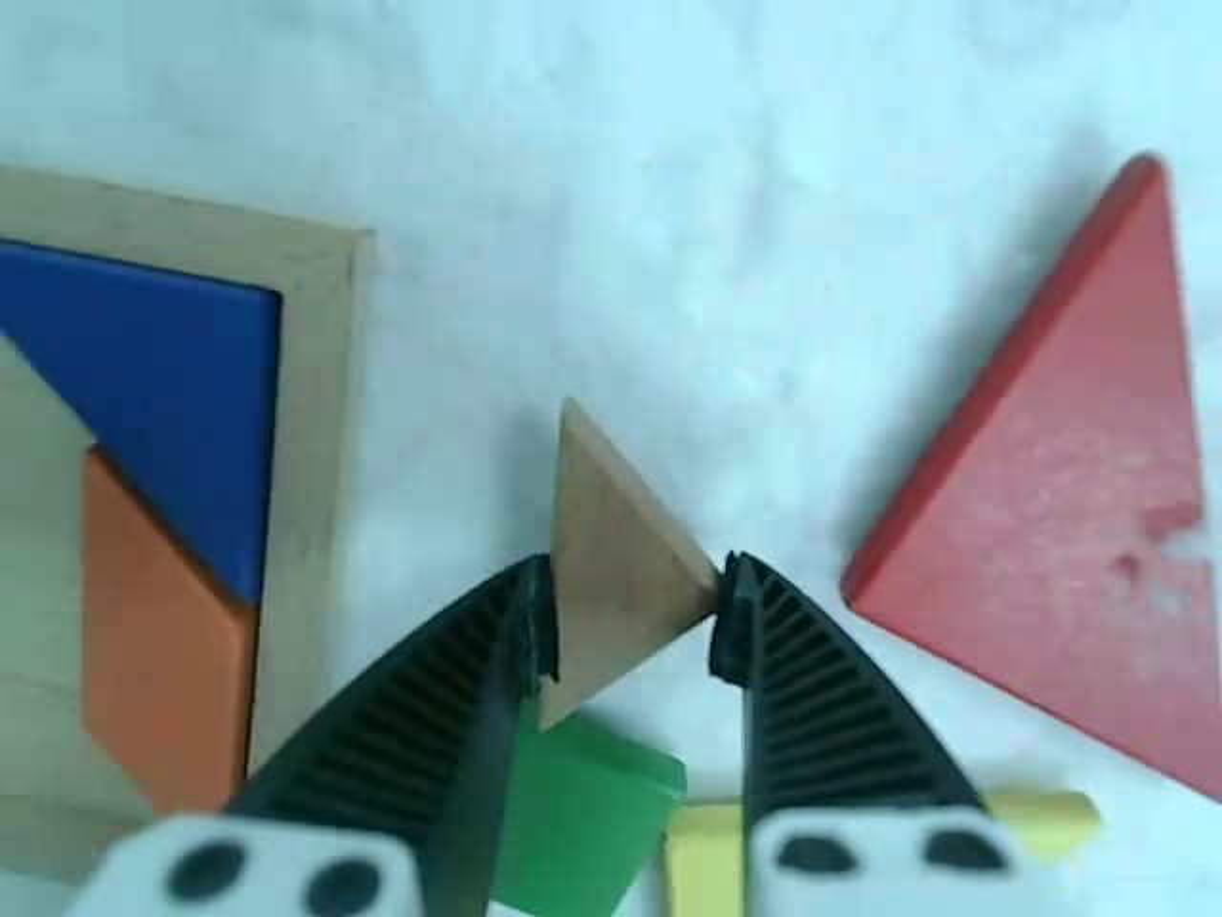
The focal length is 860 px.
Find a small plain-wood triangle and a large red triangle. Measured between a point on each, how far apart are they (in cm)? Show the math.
Small plain-wood triangle: at (663, 587), depth ~ 11.1 cm
Large red triangle: at (1020, 558), depth ~ 11.5 cm
Gap across the image ~ 4.8 cm
Depth gap = 11.5 - 11.1 = 0.4 cm
Distance = sqrt(gap across the image**2 + depth gap**2) = sqrt(4.8**2 + 0.4**2) = 4.8 cm
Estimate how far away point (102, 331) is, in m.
0.111
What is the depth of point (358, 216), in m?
0.112
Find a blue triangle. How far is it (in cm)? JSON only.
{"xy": [163, 358], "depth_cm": 11.2}
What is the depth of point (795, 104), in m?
0.103
